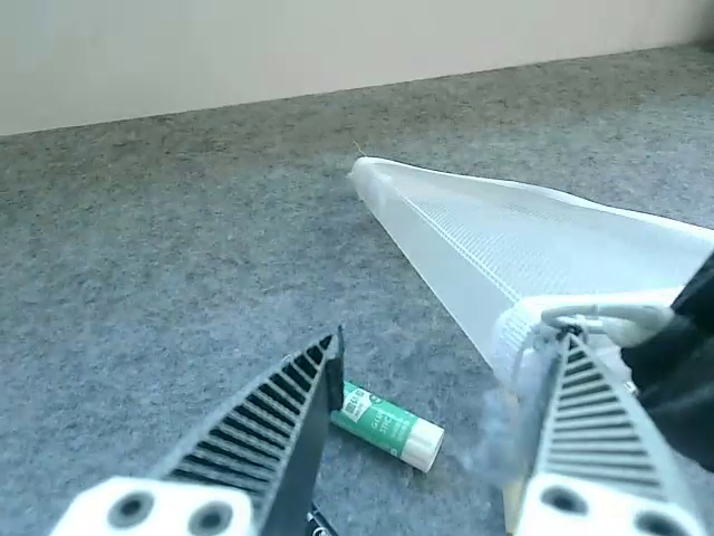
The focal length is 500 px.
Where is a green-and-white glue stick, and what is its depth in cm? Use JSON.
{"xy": [397, 438], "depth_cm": 23.3}
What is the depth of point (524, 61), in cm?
54.3
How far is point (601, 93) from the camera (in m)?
0.51
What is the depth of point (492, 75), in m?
0.54
